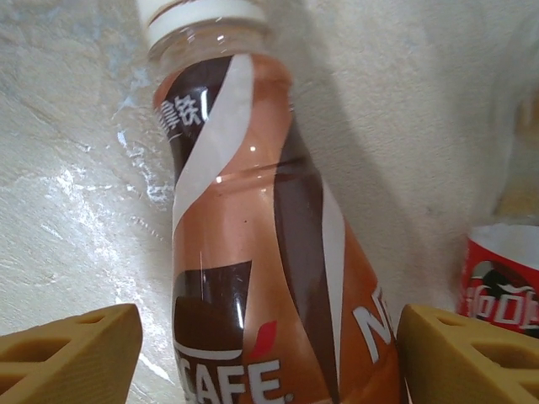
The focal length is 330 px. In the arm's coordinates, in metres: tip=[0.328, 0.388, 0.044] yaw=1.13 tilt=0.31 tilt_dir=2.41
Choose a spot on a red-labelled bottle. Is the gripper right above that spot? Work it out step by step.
Red-labelled bottle: pixel (504, 290)
Going straight down, the gripper lands at: (269, 319)
Error right in the image: about 0.060 m
Error up in the image: about 0.012 m
Image right, in the arm's axes = (cos(yaw), sin(yaw)) = (cos(1.13), sin(1.13)) = (0.427, 0.904)
Image up, in the arm's axes = (-sin(yaw), cos(yaw)) = (-0.904, 0.427)
Move = error right * image right + error up * image up = 0.060 * (0.427, 0.904) + 0.012 * (-0.904, 0.427) = (0.015, 0.059) m
Goal = tip + move = (0.328, 0.388) + (0.015, 0.059) = (0.343, 0.447) m
Length of the move = sqrt(0.015^2 + 0.059^2) = 0.061 m
Lined up (within 0.02 m)? 0.061 >= 0.02, so no
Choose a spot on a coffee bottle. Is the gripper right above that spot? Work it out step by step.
Coffee bottle: pixel (253, 253)
Going straight down, the gripper lands at: (269, 319)
Error right in the image: about -0.005 m
Error up in the image: about 0.027 m
Image right, in the arm's axes = (cos(yaw), sin(yaw)) = (cos(1.13), sin(1.13)) = (0.427, 0.904)
Image up, in the arm's axes = (-sin(yaw), cos(yaw)) = (-0.904, 0.427)
Move = error right * image right + error up * image up = -0.005 * (0.427, 0.904) + 0.027 * (-0.904, 0.427) = (-0.027, 0.007) m
Goal = tip + move = (0.328, 0.388) + (-0.027, 0.007) = (0.301, 0.395) m
Length of the move = sqrt((-0.027)^2 + 0.007^2) = 0.028 m
Lined up (within 0.02 m)? 0.028 >= 0.02, so no
